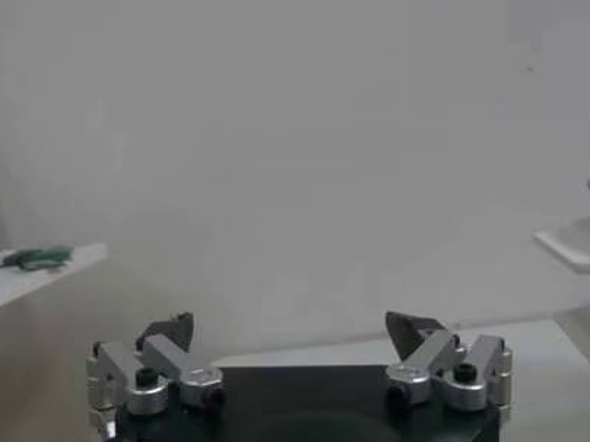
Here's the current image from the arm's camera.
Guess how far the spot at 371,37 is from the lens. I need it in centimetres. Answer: 62.1 centimetres
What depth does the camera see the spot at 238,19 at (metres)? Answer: 0.638 metres
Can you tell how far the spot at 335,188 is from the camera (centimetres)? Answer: 66.3 centimetres
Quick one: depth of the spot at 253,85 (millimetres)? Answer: 651 millimetres
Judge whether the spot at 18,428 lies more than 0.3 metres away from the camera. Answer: yes
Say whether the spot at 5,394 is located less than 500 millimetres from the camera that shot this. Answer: no
